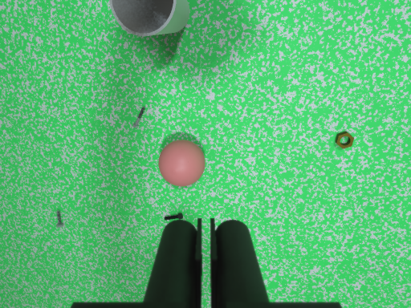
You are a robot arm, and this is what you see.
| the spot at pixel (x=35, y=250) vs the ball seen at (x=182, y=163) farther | spot at pixel (x=35, y=250) |
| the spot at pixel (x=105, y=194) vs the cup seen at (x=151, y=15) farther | spot at pixel (x=105, y=194) |
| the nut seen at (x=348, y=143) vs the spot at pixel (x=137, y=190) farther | spot at pixel (x=137, y=190) |
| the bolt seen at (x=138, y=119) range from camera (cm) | 42.9 |
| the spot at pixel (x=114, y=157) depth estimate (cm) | 46.6 |
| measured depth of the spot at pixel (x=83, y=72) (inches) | 17.0 |
